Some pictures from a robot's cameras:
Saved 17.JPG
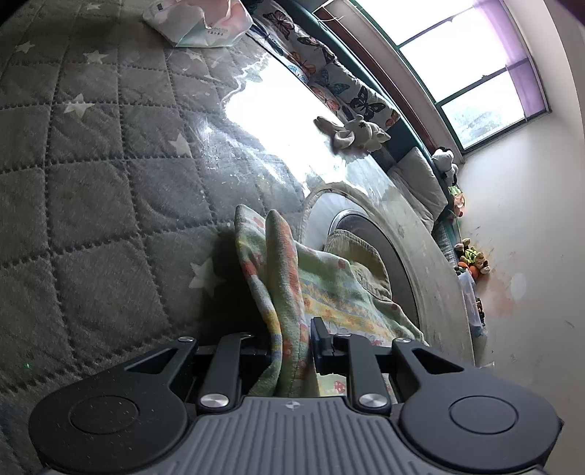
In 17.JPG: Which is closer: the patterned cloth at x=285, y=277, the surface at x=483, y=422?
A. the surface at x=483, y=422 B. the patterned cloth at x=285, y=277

A

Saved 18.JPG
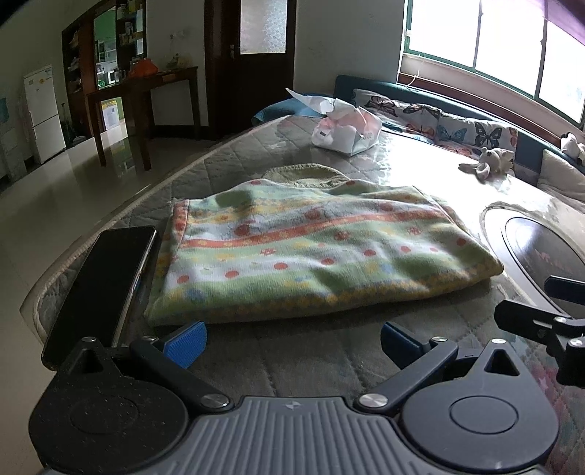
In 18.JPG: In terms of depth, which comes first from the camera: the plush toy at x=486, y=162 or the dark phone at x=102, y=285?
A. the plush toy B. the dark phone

B

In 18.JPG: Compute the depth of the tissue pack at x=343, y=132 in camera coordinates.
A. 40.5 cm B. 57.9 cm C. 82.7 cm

A

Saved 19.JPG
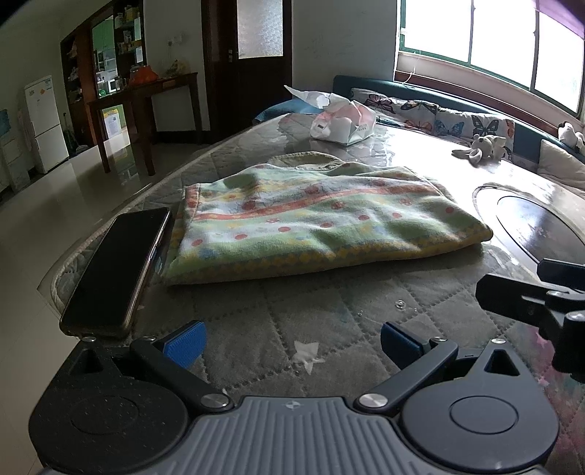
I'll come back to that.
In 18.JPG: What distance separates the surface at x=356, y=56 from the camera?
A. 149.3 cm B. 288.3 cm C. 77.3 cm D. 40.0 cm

A

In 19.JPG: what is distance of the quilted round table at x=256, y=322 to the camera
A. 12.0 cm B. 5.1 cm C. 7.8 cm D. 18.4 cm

D

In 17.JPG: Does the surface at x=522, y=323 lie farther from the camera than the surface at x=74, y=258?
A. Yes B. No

A

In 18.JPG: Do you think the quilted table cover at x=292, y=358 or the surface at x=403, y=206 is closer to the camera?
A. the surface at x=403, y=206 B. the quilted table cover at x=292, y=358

B

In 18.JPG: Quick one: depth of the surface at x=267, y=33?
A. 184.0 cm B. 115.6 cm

A

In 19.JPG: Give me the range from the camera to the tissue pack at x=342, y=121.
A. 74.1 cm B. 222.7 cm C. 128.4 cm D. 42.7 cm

D

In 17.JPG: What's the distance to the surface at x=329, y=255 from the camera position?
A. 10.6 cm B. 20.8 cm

B

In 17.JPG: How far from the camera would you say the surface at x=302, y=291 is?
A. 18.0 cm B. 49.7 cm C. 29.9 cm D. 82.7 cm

A

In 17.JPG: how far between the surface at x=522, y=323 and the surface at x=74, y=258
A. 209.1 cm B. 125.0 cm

A

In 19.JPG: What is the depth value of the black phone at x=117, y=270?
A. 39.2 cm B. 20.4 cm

B

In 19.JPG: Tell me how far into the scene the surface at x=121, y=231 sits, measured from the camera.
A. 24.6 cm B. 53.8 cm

A

